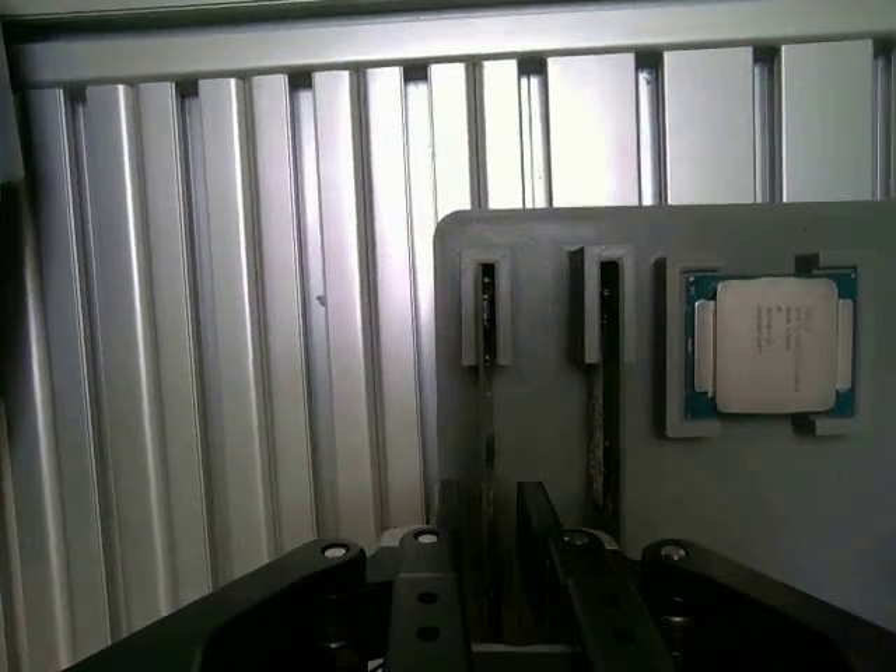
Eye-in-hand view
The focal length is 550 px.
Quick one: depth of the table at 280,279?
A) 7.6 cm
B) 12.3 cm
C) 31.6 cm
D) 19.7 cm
D
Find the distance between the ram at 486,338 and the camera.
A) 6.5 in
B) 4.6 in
A
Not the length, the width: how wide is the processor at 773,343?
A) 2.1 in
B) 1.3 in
A
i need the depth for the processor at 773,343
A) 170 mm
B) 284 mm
A
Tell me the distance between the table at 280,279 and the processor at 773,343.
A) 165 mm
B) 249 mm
A
